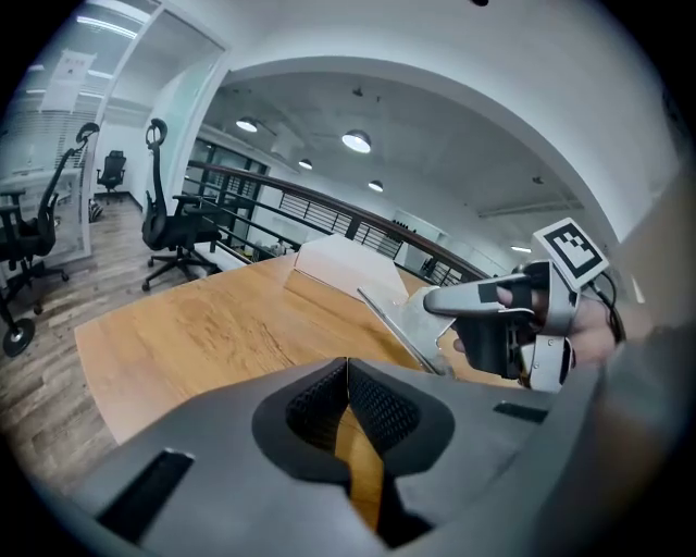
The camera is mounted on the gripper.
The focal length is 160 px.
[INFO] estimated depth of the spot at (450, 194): 4.97m
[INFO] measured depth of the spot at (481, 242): 5.48m
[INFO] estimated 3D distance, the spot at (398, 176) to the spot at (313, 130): 3.35m
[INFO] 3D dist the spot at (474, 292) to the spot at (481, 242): 7.71m
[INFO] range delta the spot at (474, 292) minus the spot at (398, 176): -5.19m
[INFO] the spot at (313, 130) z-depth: 4.16m
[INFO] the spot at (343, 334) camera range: 0.22m
